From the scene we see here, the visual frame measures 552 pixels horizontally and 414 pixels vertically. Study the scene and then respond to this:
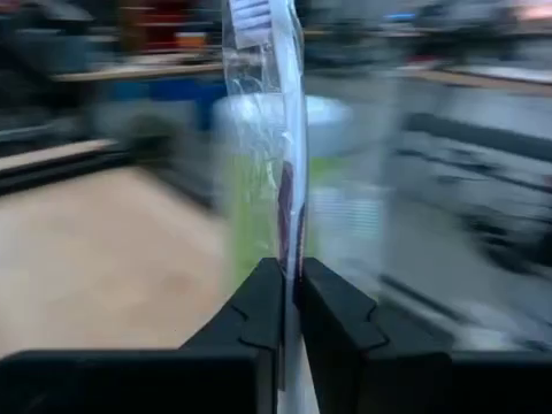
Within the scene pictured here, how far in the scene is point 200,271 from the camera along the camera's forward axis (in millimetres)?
451

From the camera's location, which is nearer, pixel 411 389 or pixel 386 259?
pixel 411 389

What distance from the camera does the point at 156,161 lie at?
71.1 cm

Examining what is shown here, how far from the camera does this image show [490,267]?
196.0cm

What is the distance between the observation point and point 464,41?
100.24 inches

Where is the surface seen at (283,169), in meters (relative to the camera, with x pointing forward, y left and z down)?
(0.105, -0.002, -0.010)

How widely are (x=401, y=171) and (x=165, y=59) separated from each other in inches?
75.40

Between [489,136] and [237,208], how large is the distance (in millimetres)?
2393

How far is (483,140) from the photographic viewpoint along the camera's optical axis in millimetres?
2332

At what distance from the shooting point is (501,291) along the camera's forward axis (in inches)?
70.33

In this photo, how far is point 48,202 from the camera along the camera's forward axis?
570 millimetres

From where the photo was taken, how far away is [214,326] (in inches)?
2.55

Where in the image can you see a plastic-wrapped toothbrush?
(267, 104)

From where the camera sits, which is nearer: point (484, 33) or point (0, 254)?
point (0, 254)

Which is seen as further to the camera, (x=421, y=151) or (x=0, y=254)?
(x=421, y=151)

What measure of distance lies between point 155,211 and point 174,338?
0.263 meters

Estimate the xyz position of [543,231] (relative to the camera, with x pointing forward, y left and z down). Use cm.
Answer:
(211.3, -145.6, 13.6)

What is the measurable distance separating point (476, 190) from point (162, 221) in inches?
109.33
